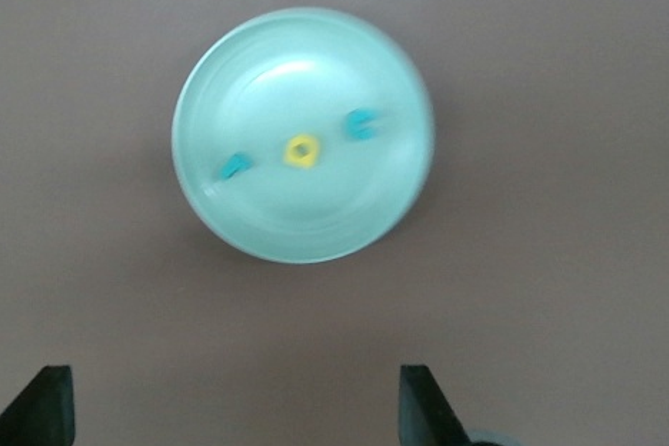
Question: What distance separates the green plate from the camera?
[A] 70.8 cm
[B] 27.6 cm
[C] 44.2 cm
Answer: [C] 44.2 cm

Question: To pick up the green plate, how wide is it across?
[A] 20.0 cm
[B] 41.3 cm
Answer: [A] 20.0 cm

